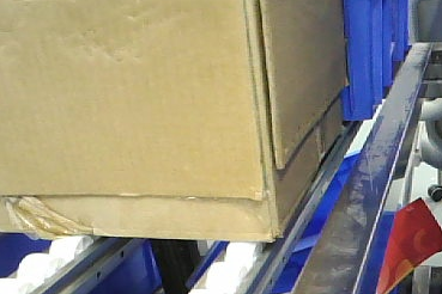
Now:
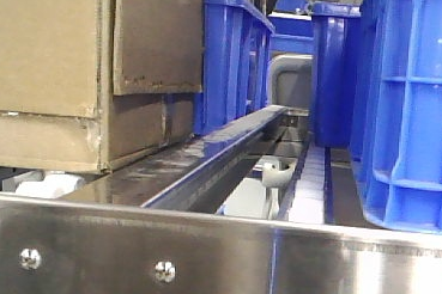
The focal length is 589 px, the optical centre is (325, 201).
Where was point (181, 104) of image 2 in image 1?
[331, 110]
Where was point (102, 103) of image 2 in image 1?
[268, 182]
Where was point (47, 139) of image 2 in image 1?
[224, 216]
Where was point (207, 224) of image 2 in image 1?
out of view
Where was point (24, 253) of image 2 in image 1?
out of view
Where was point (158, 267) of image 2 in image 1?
out of view
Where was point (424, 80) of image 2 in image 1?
out of view
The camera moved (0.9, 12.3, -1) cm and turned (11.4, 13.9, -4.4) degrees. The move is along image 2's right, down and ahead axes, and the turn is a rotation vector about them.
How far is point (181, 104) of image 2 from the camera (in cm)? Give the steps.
Same point in image 1: (331, 110)
Lens distortion: small
Corrected for the turn = (331, 110) rotated by (-11.4, -13.9, 4.4) degrees = (189, 223)
Parallax in y = 223 - 104 = 119 px
Pixels from centre = 223 - 201 = 22 px
Depth = (focal length × move down - pixels from centre × move ahead) / parallax = (589 × 12.3 - 22 × (-1)) / 119 = (7244.7 - (-22)) / 119 = 7266.7 / 119 = 61.1 cm
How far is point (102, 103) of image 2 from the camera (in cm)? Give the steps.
Same point in image 1: (268, 182)
Lens distortion: small
Corrected for the turn = (268, 182) rotated by (-11.4, -13.9, 4.4) degrees = (112, 292)
Parallax in y = 292 - 103 = 189 px
Pixels from centre = 292 - 201 = 91 px
Depth = (focal length × move down - pixels from centre × move ahead) / parallax = (589 × 12.3 - 91 × (-1)) / 189 = (7244.7 - (-91)) / 189 = 7335.7 / 189 = 38.8 cm
